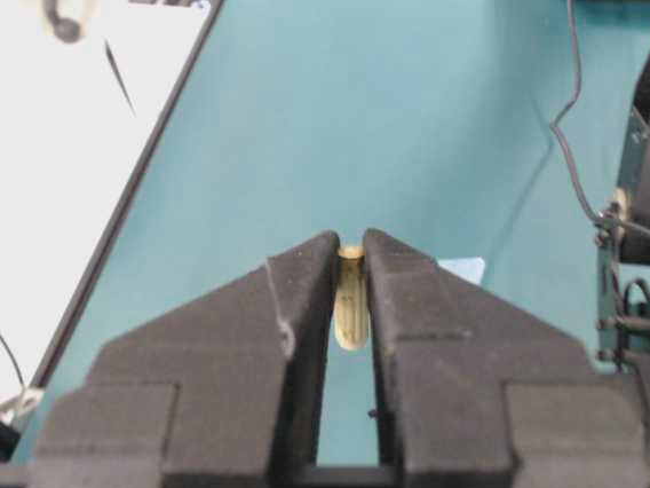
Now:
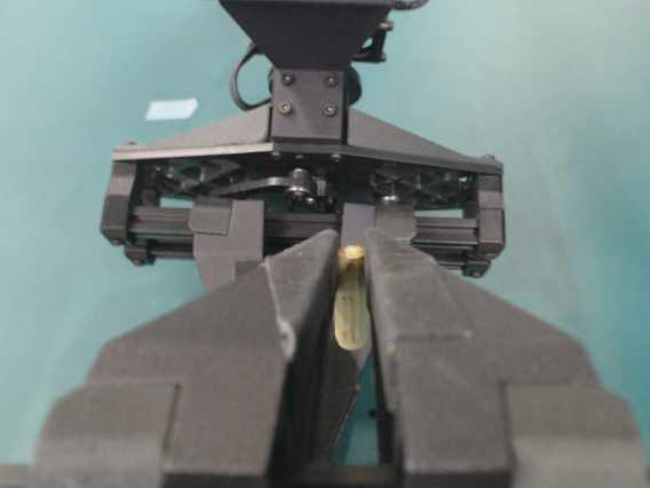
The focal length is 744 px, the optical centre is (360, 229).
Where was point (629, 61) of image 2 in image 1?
out of view
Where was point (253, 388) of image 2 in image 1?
on the gripper
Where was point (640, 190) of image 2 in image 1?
out of view
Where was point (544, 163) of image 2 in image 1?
out of view
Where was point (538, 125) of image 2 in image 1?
out of view
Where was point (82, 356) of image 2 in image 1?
out of view
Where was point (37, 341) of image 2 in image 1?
out of view
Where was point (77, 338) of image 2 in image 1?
out of view
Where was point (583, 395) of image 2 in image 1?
on the gripper
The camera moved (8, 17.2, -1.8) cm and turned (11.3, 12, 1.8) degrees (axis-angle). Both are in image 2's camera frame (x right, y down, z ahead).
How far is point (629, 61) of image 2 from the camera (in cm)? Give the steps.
In image 1: out of view, so can't triangulate
Depth ≈ 49.7 cm
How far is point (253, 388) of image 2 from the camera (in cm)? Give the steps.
In image 1: it moves with the camera, so can't triangulate
Depth ≈ 8.0 cm
